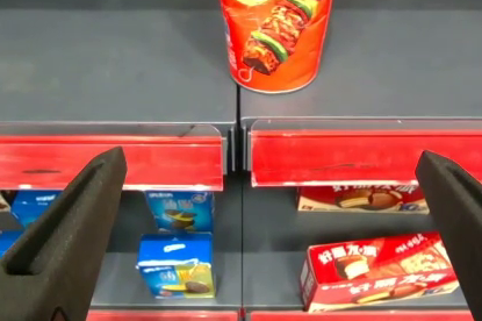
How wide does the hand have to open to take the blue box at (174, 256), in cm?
8.8 cm

